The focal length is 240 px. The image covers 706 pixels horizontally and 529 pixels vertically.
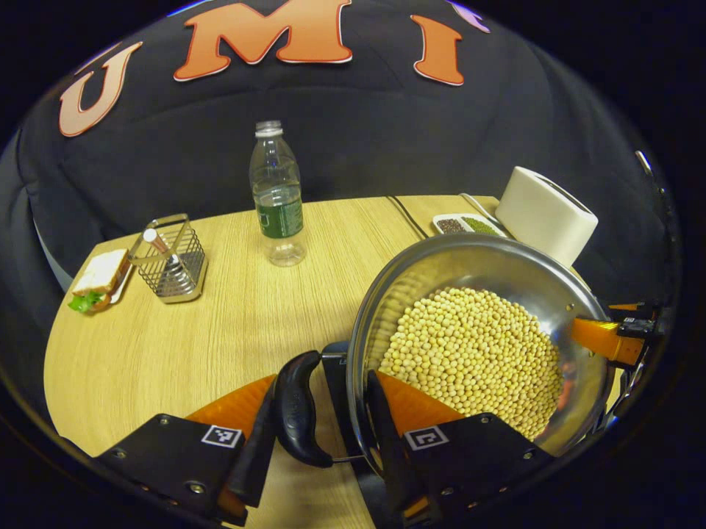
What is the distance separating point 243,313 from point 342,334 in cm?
12.2

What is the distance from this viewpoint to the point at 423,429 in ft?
0.215

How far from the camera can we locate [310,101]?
324 mm

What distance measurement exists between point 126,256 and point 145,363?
0.230 metres

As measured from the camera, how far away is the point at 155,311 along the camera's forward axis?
0.754 ft

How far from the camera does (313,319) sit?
0.254m

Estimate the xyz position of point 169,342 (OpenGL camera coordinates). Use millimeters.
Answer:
(-217, -107, -204)

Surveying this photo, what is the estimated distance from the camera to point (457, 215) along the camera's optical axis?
1.455 ft

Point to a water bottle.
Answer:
(277, 195)

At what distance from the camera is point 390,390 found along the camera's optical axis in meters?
0.109

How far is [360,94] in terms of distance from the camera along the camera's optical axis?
32.5 centimetres

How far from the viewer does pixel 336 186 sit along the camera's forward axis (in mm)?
483

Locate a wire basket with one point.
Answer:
(172,257)

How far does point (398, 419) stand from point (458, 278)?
18.0 cm

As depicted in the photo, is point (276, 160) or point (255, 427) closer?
point (255, 427)

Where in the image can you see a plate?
[118,292]

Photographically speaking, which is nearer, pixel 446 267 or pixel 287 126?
pixel 446 267

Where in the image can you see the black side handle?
[296,411]

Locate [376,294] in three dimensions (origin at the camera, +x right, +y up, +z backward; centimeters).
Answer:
(1.6, -2.3, -15.2)

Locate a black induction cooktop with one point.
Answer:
(333, 366)

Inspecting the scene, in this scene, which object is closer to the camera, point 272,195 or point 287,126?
point 272,195

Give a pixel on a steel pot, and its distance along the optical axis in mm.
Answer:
[440, 272], 213 mm

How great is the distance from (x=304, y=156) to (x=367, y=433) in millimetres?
473
